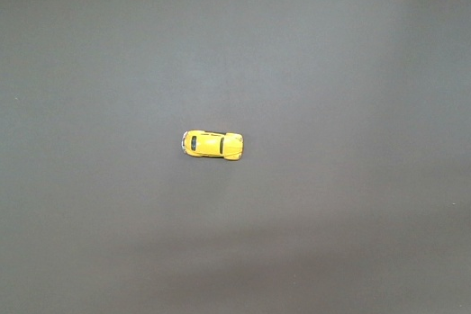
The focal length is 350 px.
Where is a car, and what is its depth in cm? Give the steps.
Position in the image: (212, 144)
Endpoints: (181, 142), (243, 147)
Apparent span = √((243 − 181)² + (147 − 142)²) = 62 px
Physical span ≈ 11.2 cm
Depth = focal length × physical span / apparent span = 350 × 11.2 / 62 = 63.2 cm
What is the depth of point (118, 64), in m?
0.61
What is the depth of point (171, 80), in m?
0.62
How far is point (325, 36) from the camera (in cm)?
60.8
